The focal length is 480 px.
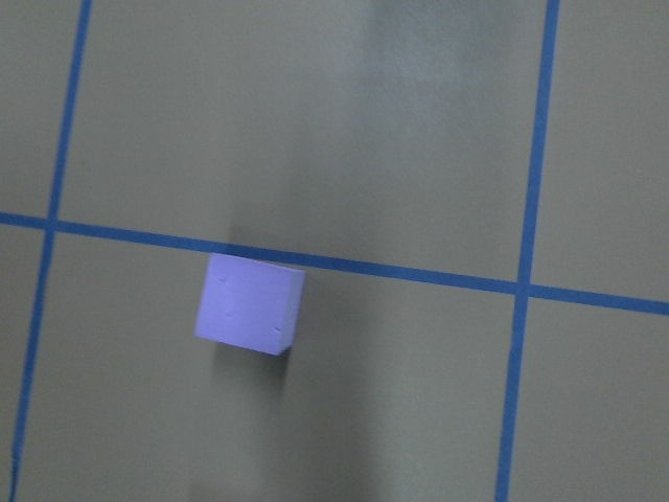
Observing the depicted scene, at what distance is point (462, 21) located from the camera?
0.404m

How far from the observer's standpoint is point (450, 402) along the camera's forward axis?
38.4 cm

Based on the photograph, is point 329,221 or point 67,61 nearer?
point 329,221

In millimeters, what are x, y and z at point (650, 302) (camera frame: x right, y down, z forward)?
(247, 42, 376)

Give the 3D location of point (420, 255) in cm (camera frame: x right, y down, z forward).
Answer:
(7.0, 0.5, 39.4)

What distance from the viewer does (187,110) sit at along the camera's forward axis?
42.0cm

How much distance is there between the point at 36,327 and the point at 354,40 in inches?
14.59

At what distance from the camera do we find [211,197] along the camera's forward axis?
0.412 m

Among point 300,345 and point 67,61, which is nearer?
point 300,345

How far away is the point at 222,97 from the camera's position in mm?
418

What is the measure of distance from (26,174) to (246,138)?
0.201 meters

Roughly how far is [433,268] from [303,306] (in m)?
0.111

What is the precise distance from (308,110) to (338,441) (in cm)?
27.5

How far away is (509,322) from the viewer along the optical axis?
384 millimetres

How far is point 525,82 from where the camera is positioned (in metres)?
0.396

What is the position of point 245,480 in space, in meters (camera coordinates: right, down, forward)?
(-0.073, 0.189, 0.393)

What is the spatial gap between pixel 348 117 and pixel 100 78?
22.5 centimetres

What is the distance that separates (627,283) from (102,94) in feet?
1.537

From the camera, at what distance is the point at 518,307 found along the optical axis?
0.384 m

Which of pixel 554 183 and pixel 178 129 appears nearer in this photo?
pixel 554 183

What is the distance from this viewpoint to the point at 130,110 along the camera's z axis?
0.424 metres
